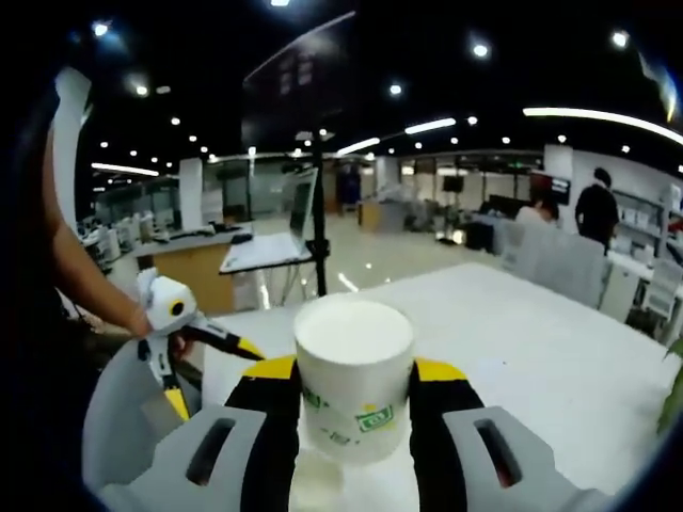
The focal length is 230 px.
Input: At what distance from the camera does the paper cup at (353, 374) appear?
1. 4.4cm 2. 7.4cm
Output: 2
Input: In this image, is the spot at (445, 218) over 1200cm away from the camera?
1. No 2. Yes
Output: 1
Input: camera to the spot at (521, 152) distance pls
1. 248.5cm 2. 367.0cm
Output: 2
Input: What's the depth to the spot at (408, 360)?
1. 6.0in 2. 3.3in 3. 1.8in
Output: 2
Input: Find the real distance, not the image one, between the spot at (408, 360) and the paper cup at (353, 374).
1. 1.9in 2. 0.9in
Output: 2
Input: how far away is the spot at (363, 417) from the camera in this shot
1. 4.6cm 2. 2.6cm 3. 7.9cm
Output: 3
